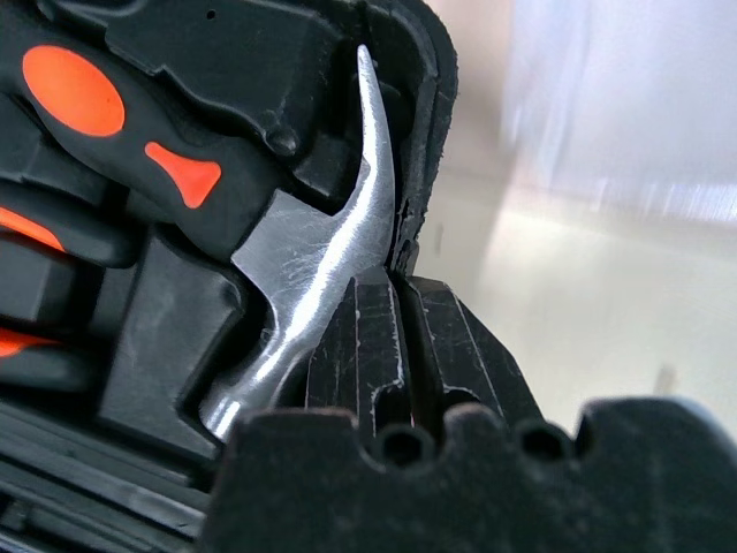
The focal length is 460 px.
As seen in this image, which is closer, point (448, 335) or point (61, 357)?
point (448, 335)

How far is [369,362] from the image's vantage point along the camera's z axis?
71 millimetres

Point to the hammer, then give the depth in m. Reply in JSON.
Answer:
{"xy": [305, 278], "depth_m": 0.120}

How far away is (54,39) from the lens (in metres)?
0.12

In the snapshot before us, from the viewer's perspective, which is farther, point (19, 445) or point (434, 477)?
point (19, 445)

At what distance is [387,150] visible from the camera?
121mm

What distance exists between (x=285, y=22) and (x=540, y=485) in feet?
0.40

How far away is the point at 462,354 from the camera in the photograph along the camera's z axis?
2.85 inches

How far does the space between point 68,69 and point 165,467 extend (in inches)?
4.29

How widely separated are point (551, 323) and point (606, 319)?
0.02 meters

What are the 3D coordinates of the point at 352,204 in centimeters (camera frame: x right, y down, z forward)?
(-0.2, -1.9, 12.0)

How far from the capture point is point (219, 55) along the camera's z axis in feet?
0.40

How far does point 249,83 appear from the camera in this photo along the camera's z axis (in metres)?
0.12

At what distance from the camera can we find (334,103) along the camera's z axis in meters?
0.13

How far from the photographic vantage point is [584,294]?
15.5cm

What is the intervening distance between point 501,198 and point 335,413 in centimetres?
12.9

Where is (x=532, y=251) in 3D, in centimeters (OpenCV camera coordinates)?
(6.0, -0.8, 16.0)
